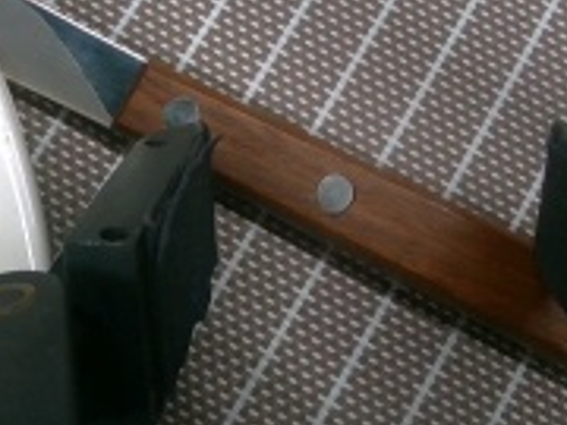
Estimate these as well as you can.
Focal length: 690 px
Of the two, the spot at pixel (250, 313) and the spot at pixel (200, 316), the one nearest the camera is the spot at pixel (200, 316).
Of the two, the spot at pixel (404, 423) and the spot at pixel (168, 328), the one nearest the camera is the spot at pixel (168, 328).
The spot at pixel (483, 212) and the wooden-handled knife seen at (348, 203) are 27 mm apart.
